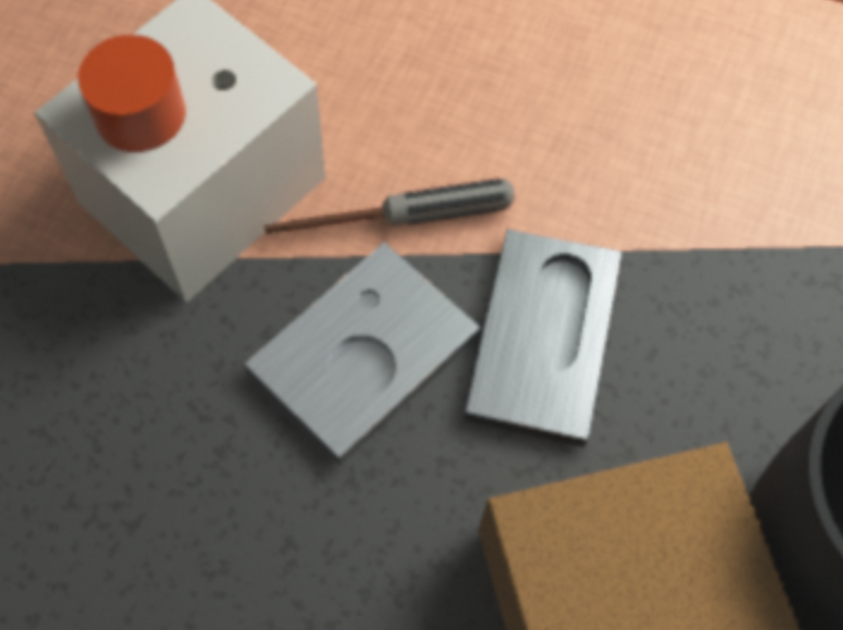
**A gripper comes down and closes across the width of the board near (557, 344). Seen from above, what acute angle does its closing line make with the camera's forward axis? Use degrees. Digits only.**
77

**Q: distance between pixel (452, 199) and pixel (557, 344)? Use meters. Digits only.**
0.077

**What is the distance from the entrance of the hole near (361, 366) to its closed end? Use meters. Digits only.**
0.006

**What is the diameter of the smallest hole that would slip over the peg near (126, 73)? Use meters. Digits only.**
0.036

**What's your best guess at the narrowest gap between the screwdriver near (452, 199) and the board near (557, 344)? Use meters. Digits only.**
0.011

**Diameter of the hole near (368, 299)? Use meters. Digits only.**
0.009

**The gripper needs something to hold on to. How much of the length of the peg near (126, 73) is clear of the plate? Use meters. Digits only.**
0.025

